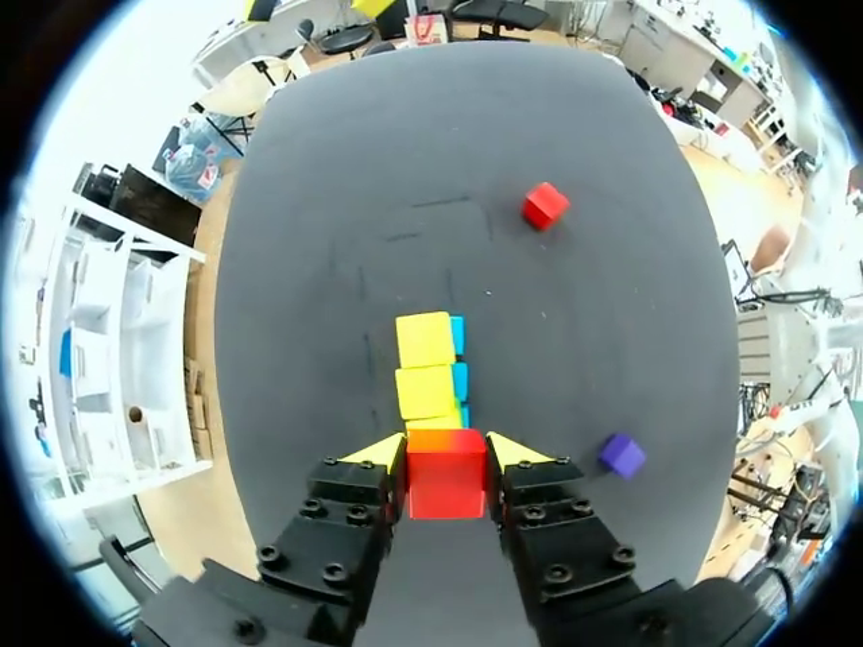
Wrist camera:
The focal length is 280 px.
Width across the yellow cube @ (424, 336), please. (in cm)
3.2 cm

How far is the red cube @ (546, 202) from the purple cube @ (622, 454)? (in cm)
23.9 cm

